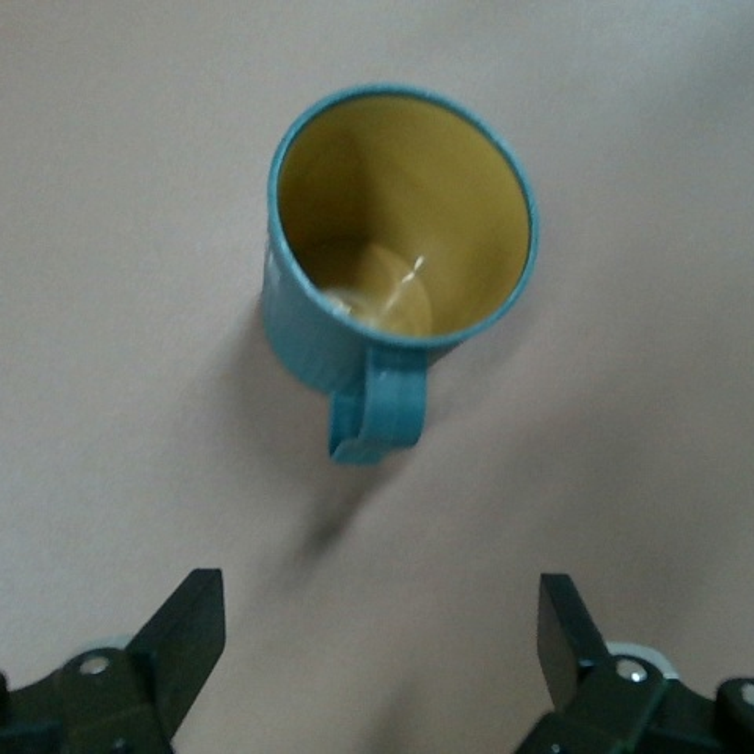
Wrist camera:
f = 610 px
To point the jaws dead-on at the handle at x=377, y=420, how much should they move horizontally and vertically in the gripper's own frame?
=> Move the gripper 0.1 centimetres to the left and 5.1 centimetres up.
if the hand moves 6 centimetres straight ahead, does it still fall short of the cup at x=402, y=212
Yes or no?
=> yes
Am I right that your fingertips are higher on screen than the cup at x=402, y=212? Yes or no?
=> No.
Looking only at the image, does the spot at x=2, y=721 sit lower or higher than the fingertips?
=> The spot at x=2, y=721 is lower in the image.
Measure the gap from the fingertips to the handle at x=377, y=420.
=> The gap is 5.3 centimetres.
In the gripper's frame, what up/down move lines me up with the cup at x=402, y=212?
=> The up/down offset of the cup at x=402, y=212 from the tool axis, in the end effector's frame, is 12.4 centimetres up.
